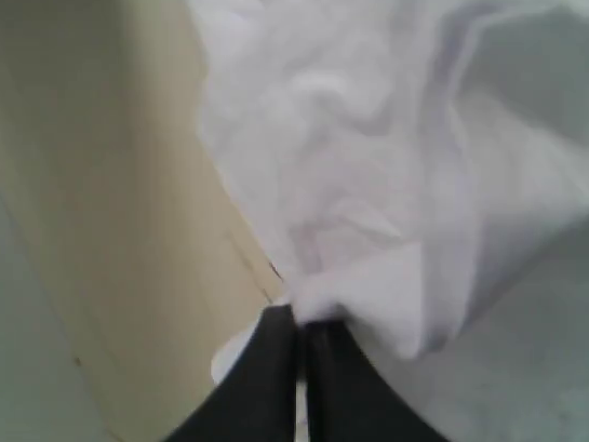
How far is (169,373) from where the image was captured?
51.5 cm

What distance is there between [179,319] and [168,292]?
2.7 cm

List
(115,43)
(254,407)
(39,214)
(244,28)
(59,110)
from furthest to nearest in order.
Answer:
(39,214) → (59,110) → (115,43) → (244,28) → (254,407)

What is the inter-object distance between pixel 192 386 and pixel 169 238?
0.557ft

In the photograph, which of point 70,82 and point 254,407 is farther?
point 70,82

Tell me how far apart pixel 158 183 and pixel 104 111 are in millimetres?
61

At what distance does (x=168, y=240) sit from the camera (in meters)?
0.396

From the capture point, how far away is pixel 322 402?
3.26 inches

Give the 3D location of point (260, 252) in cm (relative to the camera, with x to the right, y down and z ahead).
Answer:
(-2.1, 1.9, 33.0)

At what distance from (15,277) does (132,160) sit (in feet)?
0.946

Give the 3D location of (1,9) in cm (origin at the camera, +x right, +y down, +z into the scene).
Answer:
(-20.9, -15.1, 37.9)

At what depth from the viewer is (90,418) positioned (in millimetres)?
688

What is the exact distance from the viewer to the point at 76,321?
1.994ft

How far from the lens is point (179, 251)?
393mm

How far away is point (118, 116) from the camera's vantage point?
356 mm

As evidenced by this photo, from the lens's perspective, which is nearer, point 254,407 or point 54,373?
point 254,407

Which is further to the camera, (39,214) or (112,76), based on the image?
(39,214)

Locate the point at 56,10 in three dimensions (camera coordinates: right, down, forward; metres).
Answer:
(-0.151, -0.134, 0.339)

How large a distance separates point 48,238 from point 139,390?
0.189 m

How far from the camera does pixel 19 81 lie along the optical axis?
1.368 ft

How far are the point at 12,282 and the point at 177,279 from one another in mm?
259

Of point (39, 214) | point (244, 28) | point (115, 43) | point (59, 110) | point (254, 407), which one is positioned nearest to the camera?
point (254, 407)

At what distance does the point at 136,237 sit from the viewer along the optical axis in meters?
0.424
